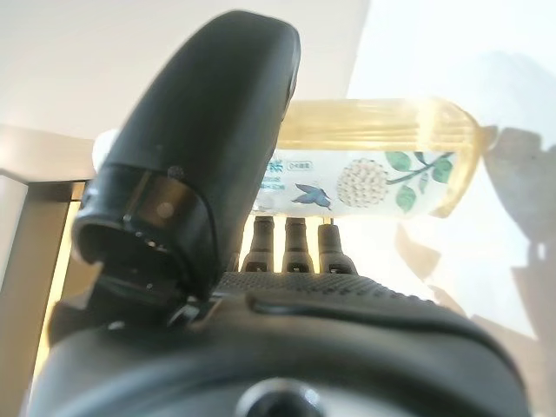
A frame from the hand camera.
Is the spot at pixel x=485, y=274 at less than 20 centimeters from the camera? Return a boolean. True
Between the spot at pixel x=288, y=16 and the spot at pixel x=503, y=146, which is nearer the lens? spot at pixel x=503, y=146
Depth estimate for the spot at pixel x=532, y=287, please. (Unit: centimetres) 8.2
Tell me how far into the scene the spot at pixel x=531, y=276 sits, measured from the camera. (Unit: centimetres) 8.2
